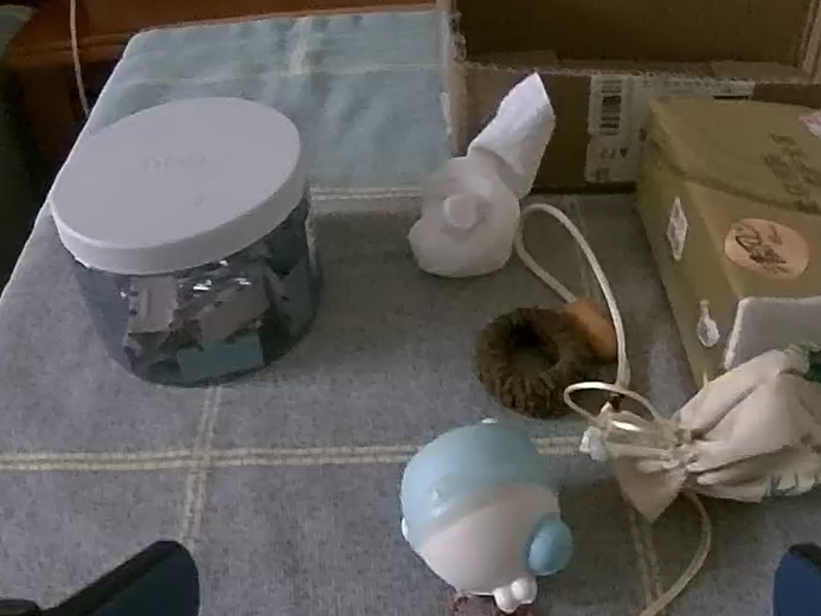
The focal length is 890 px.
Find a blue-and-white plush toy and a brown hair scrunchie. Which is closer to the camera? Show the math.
Blue-and-white plush toy: at (481, 521), depth ≈ 24.0 cm
Brown hair scrunchie: at (533, 351), depth ≈ 33.6 cm
Comparison: 24.0 < 33.6
Closer: blue-and-white plush toy
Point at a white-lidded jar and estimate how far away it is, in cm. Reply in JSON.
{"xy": [178, 206], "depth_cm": 29.0}
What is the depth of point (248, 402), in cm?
32.0
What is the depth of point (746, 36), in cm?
49.1
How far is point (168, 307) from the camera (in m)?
0.299
